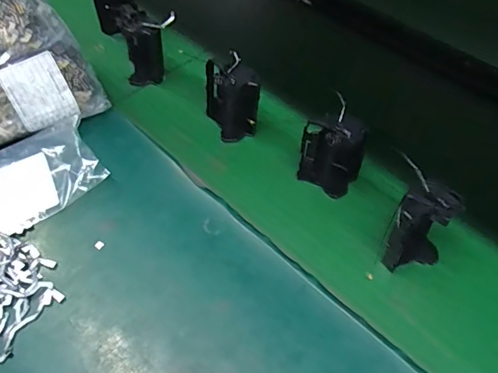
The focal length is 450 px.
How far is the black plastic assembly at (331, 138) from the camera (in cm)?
38.6
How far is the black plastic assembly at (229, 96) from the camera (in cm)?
42.9
